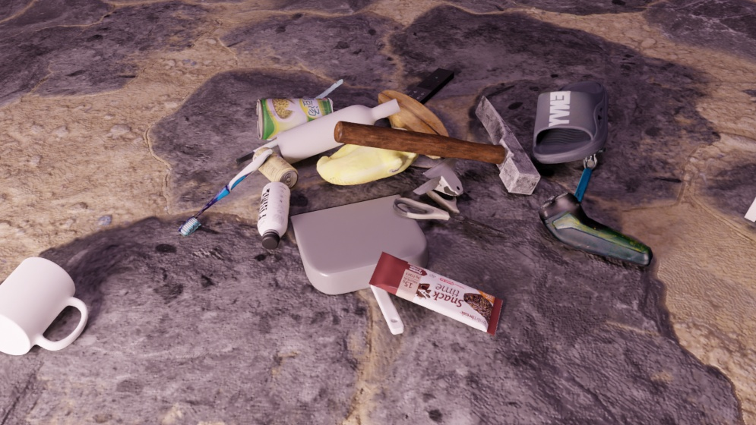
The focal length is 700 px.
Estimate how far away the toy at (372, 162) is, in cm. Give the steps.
Edge pixels: (316, 163), (412, 163)
Real span parallel to the image plane ≈ 14.6 cm
Span in the image = 412 - 316 = 96 px
Depth = focal length * real span / span in the image = 700 * 14.6 / 96 = 106.5 cm
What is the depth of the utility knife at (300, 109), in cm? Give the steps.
Edge pixels: (257, 104), (343, 83)
Real span parallel to the image plane ≈ 15.2 cm
Span in the image = sqrt((343 - 257)^2 + (104 - 83)^2) = 89 px
Depth = focal length * real span / span in the image = 700 * 15.2 / 89 = 119.6 cm
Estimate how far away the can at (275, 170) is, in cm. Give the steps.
Edge pixels: (267, 159), (295, 184)
Real span parallel to the image plane ≈ 5.8 cm
Span in the image = sqrt((295 - 267)^2 + (184 - 159)^2) = 38 px
Depth = focal length * real span / span in the image = 700 * 5.8 / 38 = 106.8 cm
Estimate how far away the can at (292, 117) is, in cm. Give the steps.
Edge pixels: (256, 111), (333, 111)
Real span parallel to the image plane ≈ 12.6 cm
Span in the image = 333 - 256 = 77 px
Depth = focal length * real span / span in the image = 700 * 12.6 / 77 = 114.5 cm
